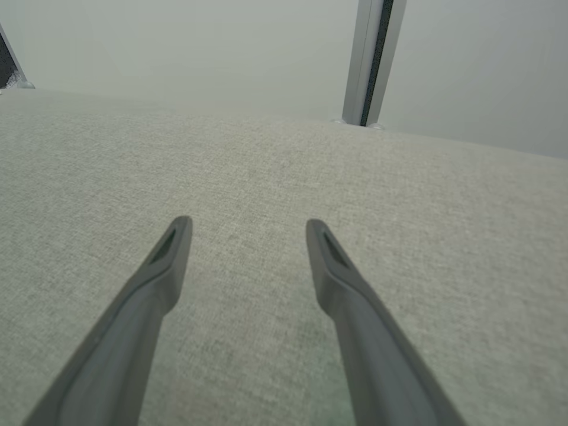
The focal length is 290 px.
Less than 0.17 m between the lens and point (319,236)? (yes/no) yes
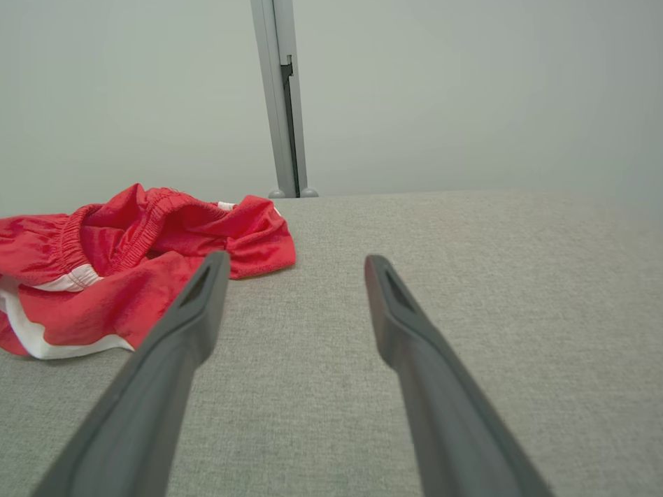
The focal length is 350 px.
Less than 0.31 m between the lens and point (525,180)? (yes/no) no
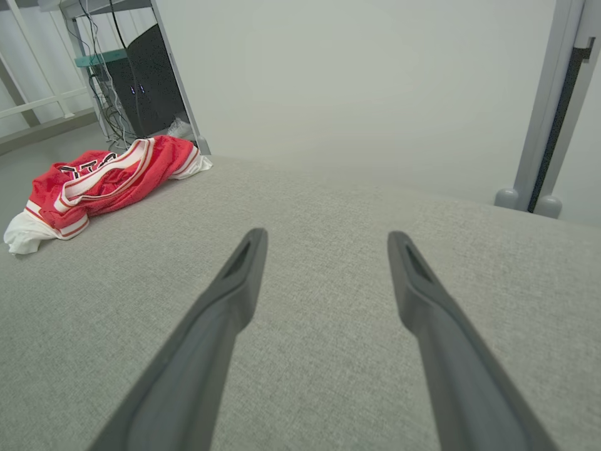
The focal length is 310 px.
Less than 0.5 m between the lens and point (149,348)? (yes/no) yes
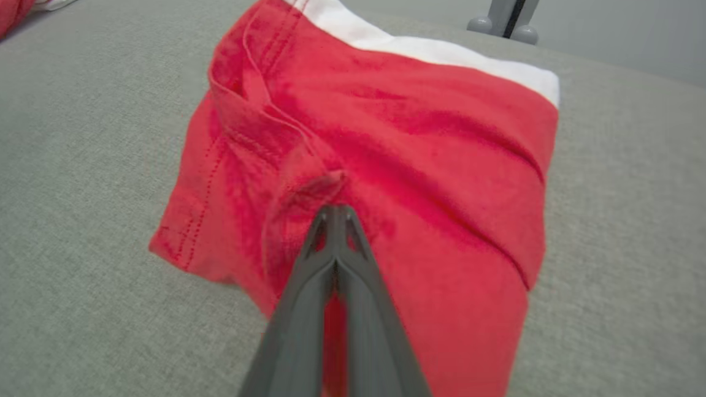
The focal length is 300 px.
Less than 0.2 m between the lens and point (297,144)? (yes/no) yes
